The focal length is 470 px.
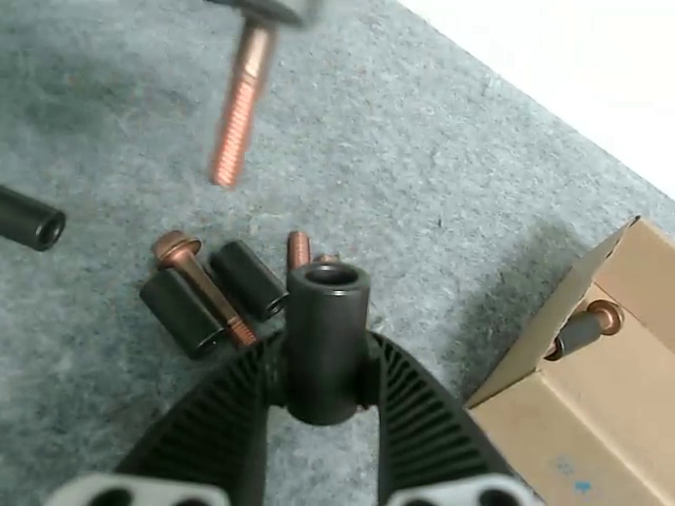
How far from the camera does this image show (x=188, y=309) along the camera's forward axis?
0.176 metres

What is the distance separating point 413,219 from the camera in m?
0.269

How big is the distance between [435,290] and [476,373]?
45 millimetres

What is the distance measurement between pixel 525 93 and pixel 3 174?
0.382 metres

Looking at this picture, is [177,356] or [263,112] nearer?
[177,356]

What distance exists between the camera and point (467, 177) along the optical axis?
0.311m

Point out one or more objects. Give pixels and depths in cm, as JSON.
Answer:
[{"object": "black cylindrical sleeve", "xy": [326, 322], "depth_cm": 11.0}]

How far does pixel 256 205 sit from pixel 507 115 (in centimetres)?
23.9

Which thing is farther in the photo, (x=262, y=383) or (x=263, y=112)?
(x=263, y=112)

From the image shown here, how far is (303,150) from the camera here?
27.0 cm

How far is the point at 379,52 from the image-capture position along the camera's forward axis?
36.3 centimetres

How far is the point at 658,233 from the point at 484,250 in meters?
0.091

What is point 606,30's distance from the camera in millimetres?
361

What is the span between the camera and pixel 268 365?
0.110m

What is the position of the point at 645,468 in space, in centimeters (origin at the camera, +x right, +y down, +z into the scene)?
(14.0, 10.2, 22.5)

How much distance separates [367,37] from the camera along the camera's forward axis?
370 millimetres

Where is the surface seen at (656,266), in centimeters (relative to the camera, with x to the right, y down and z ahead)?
(17.0, 0.7, 26.5)

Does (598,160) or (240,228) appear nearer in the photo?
(240,228)
